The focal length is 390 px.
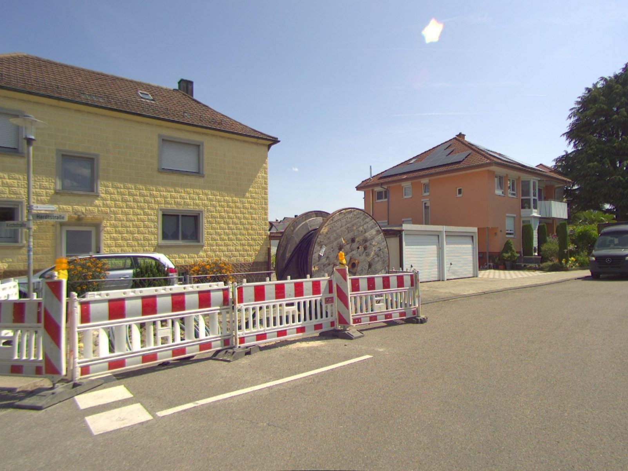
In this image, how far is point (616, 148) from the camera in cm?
3623

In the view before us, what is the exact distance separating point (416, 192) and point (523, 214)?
26.3 feet

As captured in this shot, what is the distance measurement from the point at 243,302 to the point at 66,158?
461 inches

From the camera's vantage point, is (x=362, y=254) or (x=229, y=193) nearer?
(x=362, y=254)

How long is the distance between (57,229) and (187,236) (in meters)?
4.59

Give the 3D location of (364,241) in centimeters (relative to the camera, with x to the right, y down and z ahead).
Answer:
(116, 14, 887)

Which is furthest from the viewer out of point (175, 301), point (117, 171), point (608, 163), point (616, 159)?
point (608, 163)

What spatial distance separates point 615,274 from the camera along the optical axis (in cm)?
1913

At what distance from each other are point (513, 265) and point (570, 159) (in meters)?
25.5

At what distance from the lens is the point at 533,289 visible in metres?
13.5

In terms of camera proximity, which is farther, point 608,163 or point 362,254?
point 608,163

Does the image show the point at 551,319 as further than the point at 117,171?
No

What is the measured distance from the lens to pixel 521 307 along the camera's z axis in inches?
375

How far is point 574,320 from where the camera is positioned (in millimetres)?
7565

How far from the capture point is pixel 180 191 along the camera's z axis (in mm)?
16259

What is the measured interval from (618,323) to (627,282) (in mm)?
10081

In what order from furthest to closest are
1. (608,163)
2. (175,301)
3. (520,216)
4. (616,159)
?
(608,163) → (616,159) → (520,216) → (175,301)

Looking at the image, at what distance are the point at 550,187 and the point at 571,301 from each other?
26.9 meters

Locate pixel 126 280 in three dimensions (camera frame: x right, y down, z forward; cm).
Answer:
(-501, 117, 1047)

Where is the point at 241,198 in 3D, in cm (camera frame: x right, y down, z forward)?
(-334, -167, 1801)

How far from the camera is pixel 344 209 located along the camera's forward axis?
8.51 meters

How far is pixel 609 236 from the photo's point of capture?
2019cm

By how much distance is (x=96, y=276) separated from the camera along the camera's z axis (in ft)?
28.5
